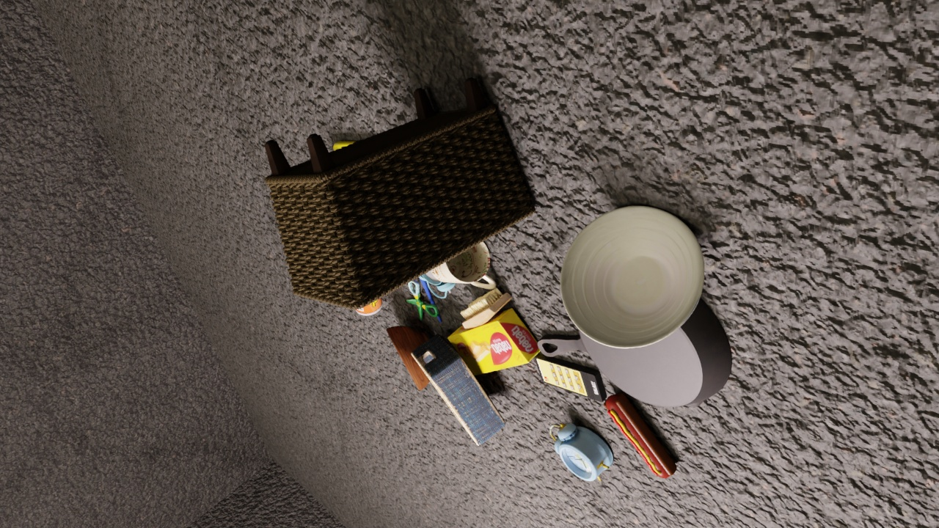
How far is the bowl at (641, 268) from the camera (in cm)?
82.5
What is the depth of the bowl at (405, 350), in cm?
142.0
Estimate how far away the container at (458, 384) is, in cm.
131.2
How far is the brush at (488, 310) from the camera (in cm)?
116.4
